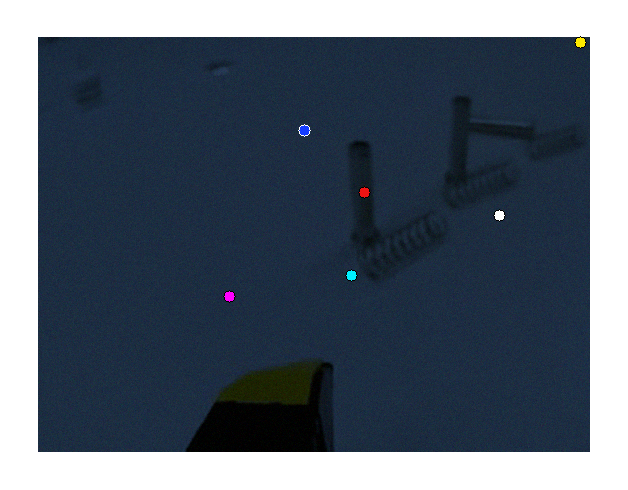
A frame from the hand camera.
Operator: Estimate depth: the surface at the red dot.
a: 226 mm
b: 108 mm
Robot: a: 226 mm
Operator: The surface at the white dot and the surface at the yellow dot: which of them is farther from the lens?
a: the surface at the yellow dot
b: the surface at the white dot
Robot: a: the surface at the yellow dot
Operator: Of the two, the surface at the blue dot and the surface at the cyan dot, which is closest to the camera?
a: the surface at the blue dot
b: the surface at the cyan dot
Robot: b: the surface at the cyan dot
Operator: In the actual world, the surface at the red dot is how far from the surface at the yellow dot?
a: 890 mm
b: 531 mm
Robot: b: 531 mm
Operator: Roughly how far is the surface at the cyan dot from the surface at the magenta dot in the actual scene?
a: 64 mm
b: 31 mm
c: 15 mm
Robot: a: 64 mm
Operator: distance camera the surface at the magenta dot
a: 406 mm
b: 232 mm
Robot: b: 232 mm
